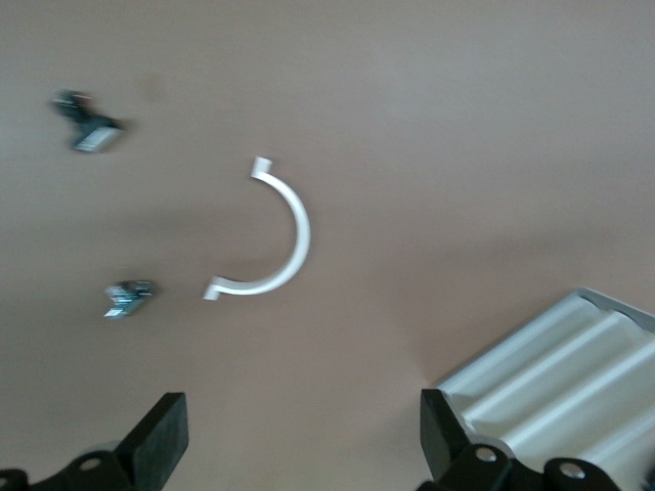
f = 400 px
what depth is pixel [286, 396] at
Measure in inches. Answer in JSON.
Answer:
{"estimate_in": 23.0}
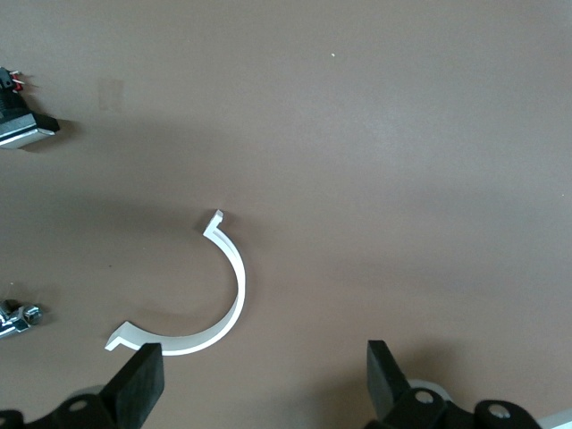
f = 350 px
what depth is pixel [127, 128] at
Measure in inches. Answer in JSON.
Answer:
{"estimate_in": 13.2}
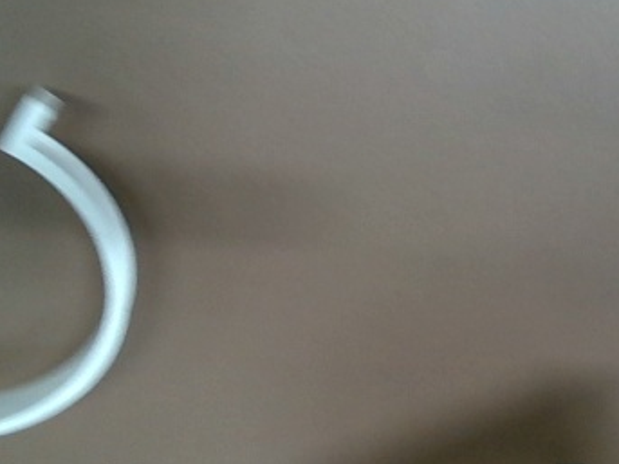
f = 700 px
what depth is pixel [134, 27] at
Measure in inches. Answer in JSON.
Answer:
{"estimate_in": 12.3}
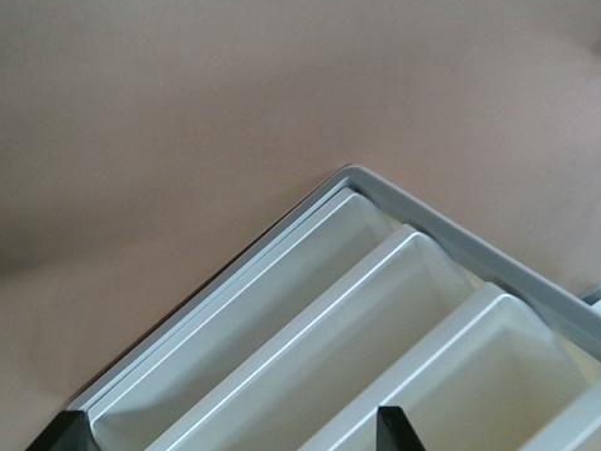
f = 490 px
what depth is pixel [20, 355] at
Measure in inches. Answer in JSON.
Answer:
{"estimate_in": 12.1}
